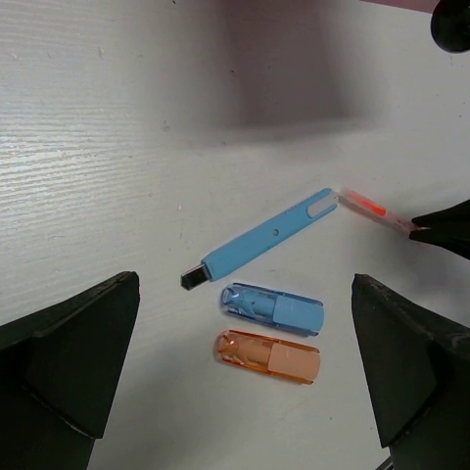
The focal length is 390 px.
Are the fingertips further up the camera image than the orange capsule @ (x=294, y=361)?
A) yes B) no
A)
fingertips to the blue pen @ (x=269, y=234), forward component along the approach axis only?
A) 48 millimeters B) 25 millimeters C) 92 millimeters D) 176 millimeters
C)
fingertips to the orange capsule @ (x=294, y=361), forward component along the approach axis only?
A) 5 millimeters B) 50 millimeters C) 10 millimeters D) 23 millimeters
D)
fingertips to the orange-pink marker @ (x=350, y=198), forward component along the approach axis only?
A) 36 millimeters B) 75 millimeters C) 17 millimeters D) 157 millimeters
D)
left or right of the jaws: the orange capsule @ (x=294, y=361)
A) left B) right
B)
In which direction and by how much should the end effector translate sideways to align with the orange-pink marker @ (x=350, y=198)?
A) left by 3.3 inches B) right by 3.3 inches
B)
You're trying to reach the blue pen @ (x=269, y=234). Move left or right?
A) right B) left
A)
